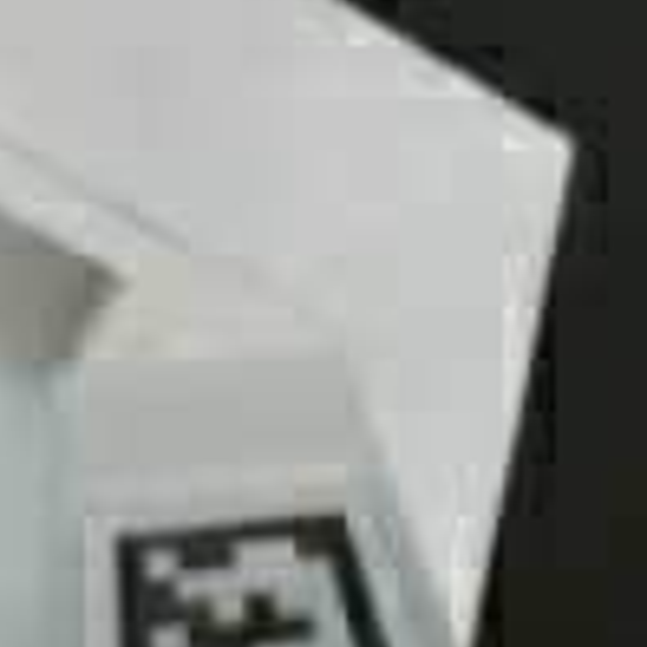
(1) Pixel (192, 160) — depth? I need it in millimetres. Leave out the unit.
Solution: 119
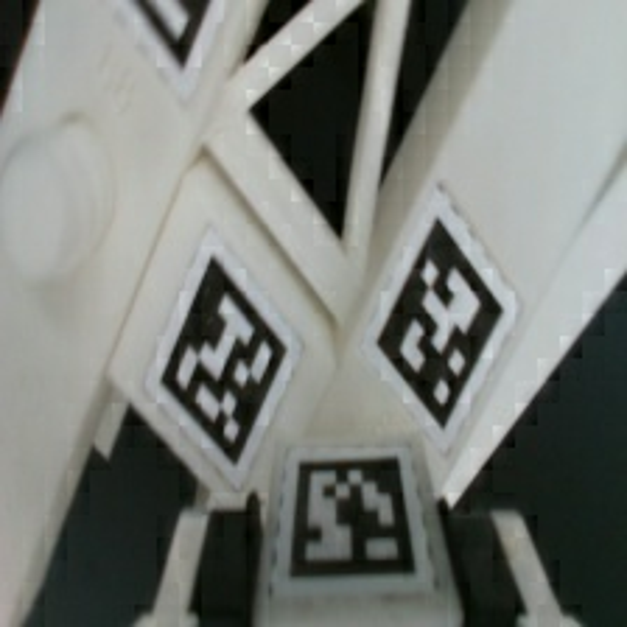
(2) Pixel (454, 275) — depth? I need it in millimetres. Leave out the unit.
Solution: 94
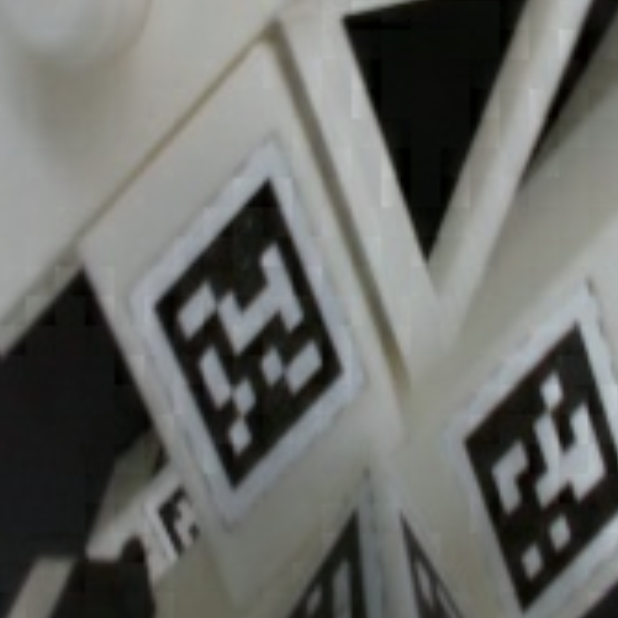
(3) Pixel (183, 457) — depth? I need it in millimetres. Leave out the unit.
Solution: 84
